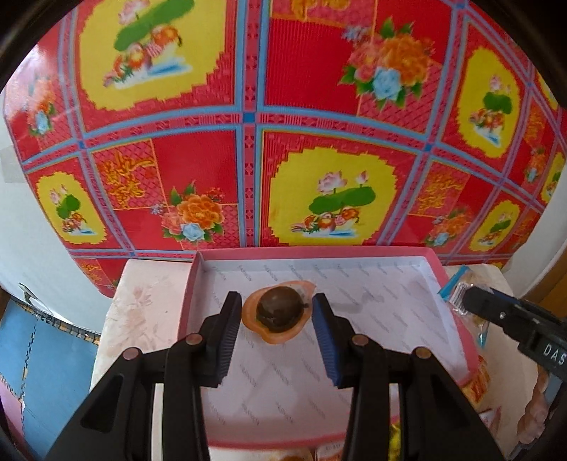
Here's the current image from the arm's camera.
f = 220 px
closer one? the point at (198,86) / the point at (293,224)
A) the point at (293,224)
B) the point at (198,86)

B

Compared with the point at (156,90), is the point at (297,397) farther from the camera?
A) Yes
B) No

A

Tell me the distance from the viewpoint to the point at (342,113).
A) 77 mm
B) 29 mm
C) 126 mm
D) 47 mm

C

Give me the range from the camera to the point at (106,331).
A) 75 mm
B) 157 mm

B

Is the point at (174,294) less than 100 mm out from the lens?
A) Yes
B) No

B

